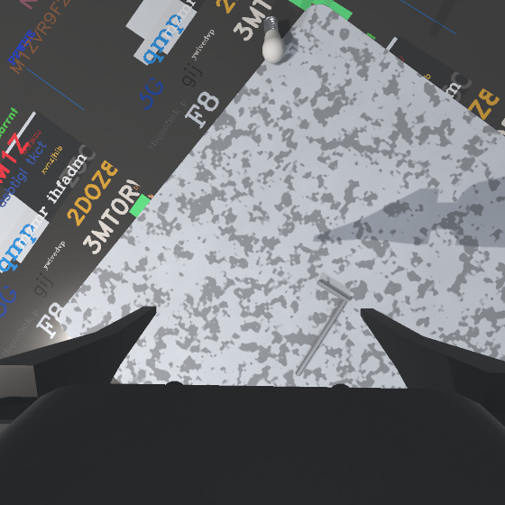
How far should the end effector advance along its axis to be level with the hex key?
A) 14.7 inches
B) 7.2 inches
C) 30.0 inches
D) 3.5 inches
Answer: D
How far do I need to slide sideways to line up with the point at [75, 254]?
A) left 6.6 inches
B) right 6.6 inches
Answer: A
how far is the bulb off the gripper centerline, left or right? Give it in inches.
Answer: right 0.4 inches
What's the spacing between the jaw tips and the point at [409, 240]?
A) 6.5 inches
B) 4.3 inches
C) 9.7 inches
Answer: A
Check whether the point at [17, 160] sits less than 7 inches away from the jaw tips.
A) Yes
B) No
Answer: B
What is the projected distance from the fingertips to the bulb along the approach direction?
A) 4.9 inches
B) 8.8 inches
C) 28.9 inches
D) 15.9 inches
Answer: A
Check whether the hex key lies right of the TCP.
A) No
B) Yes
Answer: B
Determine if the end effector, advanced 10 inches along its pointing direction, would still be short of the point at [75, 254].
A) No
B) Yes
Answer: A
